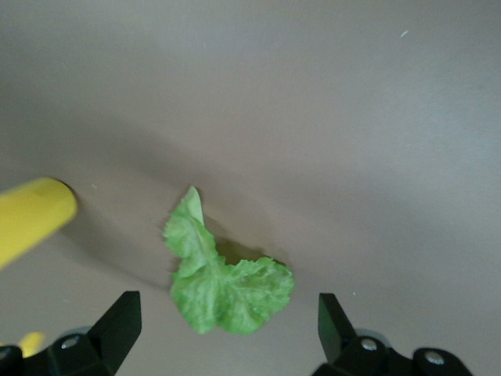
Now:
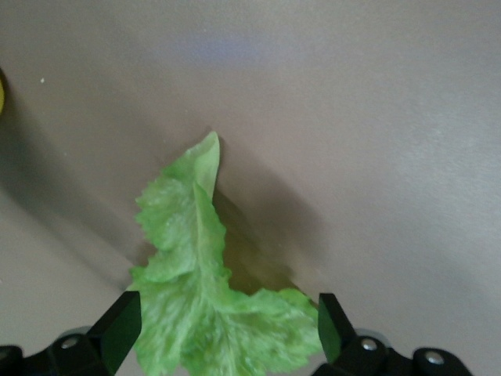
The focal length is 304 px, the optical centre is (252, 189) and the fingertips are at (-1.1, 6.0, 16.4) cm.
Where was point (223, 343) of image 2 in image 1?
[236, 301]
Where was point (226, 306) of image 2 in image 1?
[227, 276]
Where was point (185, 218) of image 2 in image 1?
[192, 236]
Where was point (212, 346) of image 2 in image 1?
[230, 306]
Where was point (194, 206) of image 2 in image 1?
[194, 228]
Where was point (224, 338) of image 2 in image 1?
[236, 299]
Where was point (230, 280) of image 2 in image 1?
[225, 261]
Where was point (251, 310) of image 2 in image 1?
[242, 274]
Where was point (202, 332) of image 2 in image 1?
[222, 300]
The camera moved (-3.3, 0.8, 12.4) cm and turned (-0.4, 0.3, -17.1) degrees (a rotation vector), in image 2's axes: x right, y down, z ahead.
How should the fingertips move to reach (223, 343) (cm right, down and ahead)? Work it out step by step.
Match in image 1: (236, 301)
Lens distortion: small
Without the rotation = (236, 301) rotated by (0.4, -0.3, 17.1) degrees = (203, 289)
Parallax in y = 289 - 343 = -54 px
Pixels from centre = 289 - 189 = 100 px
Depth = (focal length * move down - pixels from centre * move ahead) / parallax = (304 * 0.8 - 100 * 12.4) / (-54) = (243.2 - 1240) / (-54) = -996.8 / (-54) = 18.5 cm
Right of the camera = (x - centre x) * depth / focal length = (223 - 252) * 18.5 / 304 = -1.8 cm
Down from the camera = (y - centre y) * depth / focal length = (343 - 189) * 18.5 / 304 = 9.4 cm
Offset = (right, down, depth) - fingertips = (-1.8, 9.4, 18.5) - (-1.1, 6.0, 16.4) = (-0.7, 3.4, 2.1) cm
Between the fingers? no
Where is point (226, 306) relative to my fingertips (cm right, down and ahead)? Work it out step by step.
Match in image 1: (227, 276)
Lens distortion: small
Without the rotation = (227, 276) rotated by (0.4, -0.3, 17.1) degrees = (201, 262)
Parallax in y = 262 - 306 = -44 px
Pixels from centre = 262 - 189 = 73 px
Depth = (focal length * move down - pixels from centre * move ahead) / parallax = (304 * 0.8 - 73 * 12.4) / (-44) = (243.2 - 905.2) / (-44) = -662 / (-44) = 15.0 cm
Right of the camera = (x - centre x) * depth / focal length = (226 - 252) * 15.0 / 304 = -1.3 cm
Down from the camera = (y - centre y) * depth / focal length = (306 - 189) * 15.0 / 304 = 5.8 cm
Offset = (right, down, depth) - fingertips = (-1.3, 5.8, 15.0) - (-1.1, 6.0, 16.4) = (-0.2, -0.2, -1.4) cm
Between the fingers? yes
